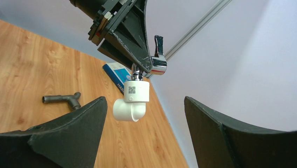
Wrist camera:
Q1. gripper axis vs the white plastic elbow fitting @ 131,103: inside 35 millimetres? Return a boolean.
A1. False

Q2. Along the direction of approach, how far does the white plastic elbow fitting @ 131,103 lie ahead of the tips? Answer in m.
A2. Approximately 0.031 metres.

